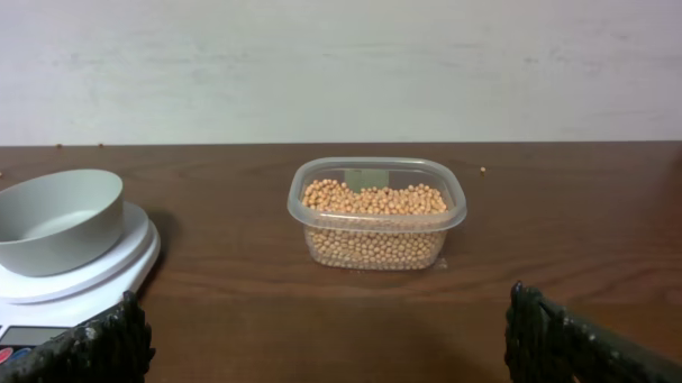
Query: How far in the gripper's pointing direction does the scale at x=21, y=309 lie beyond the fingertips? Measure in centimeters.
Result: That'd be 15.8cm.
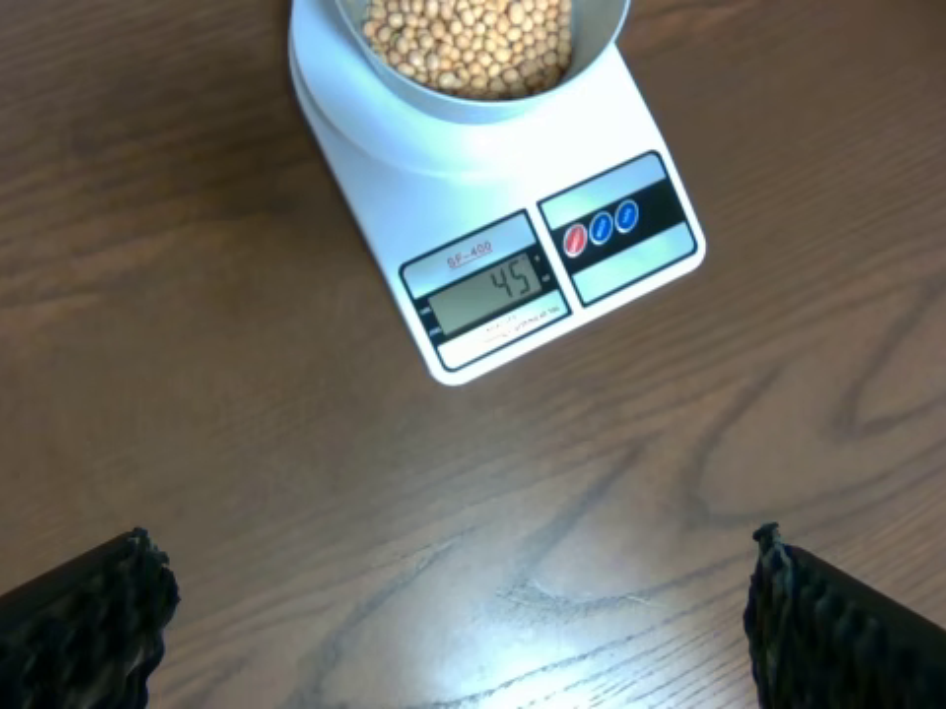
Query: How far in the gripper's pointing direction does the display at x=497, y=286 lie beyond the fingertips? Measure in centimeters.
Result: That'd be 21.5cm.
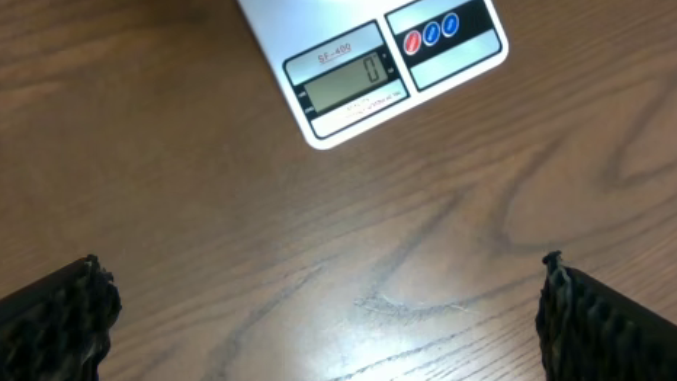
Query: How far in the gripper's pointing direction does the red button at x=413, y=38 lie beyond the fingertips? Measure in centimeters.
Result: That'd be 23.1cm.
